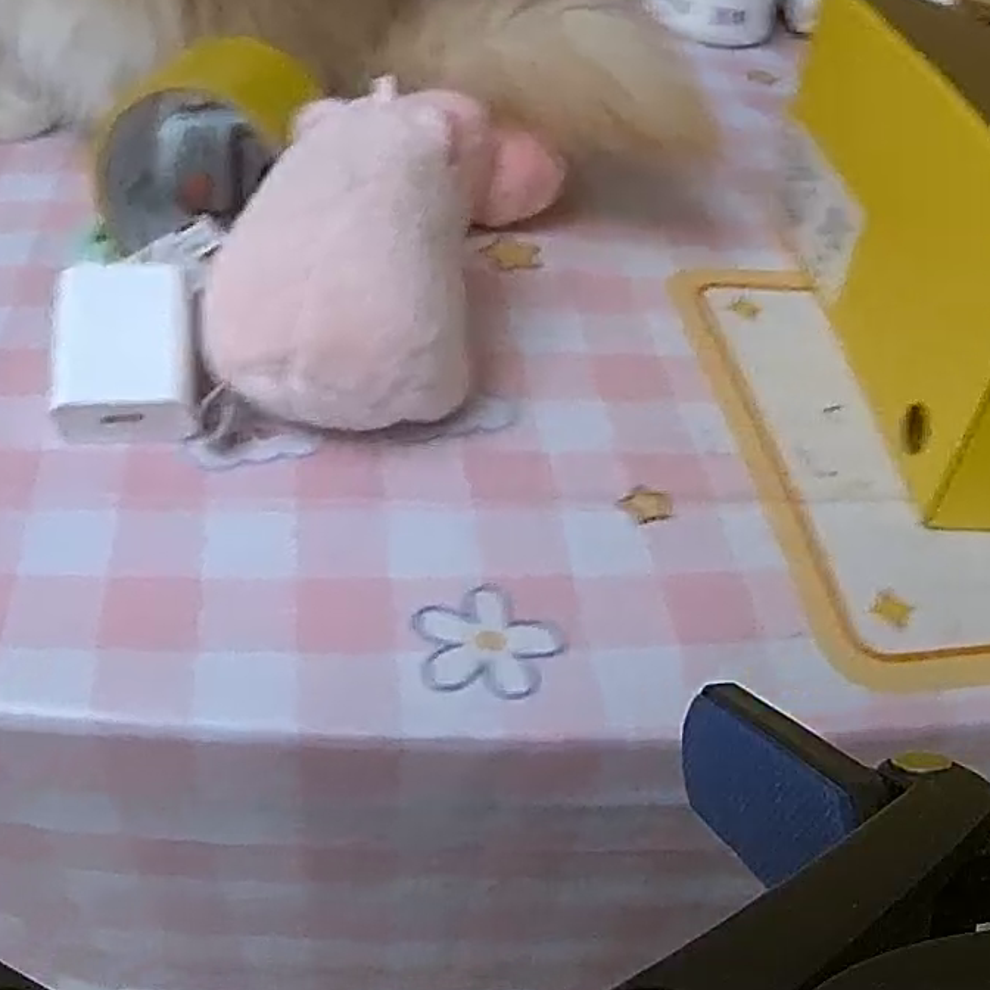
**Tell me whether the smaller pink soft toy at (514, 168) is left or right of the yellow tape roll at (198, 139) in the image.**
right

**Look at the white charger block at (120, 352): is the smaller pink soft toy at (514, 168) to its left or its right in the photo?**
right

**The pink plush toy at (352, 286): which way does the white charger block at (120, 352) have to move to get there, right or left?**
right

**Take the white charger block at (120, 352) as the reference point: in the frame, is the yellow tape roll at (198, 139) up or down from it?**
up

